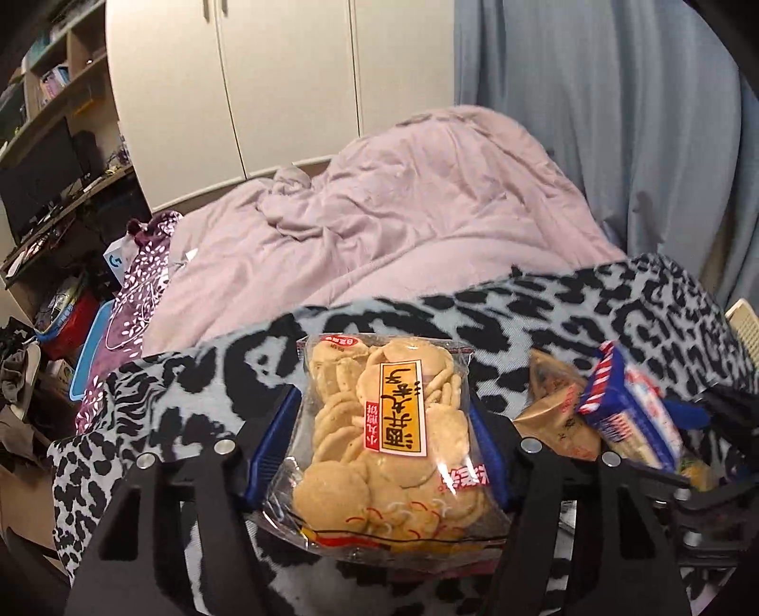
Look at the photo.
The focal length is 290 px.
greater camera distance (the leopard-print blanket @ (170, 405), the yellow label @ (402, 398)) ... leopard-print blanket
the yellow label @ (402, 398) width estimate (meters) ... 0.015
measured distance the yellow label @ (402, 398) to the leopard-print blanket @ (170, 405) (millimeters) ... 170
